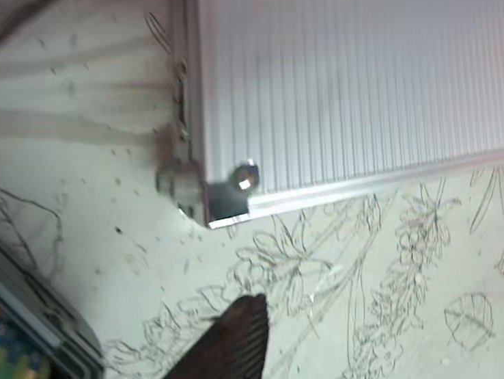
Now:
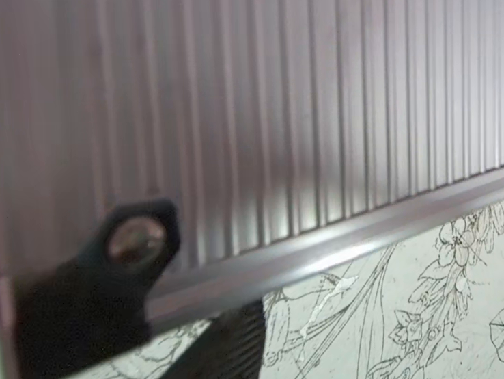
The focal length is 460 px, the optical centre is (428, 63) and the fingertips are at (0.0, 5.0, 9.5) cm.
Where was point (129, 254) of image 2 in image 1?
[240, 191]
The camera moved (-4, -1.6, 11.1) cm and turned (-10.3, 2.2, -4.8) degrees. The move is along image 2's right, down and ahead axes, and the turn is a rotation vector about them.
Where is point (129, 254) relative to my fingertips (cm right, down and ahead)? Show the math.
Match in image 1: (240, 191)
Lens distortion: small, but non-square pixels can throw off triangulation
Depth by eye ≈ 5.8 cm
Right of the camera = (x − centre x) × depth / focal length = (129 − 428) × 5.8 / 460 = -3.8 cm
Down from the camera = (y − centre y) × depth / focal length = (254 − 63) × 5.8 / 460 = 2.4 cm
From the fingertips = (right, down, depth) − fingertips = (-3.8, 2.4, 5.8) − (0.0, 5.0, 9.5) = (-3.8, -2.6, -3.7) cm
Between the fingers? no
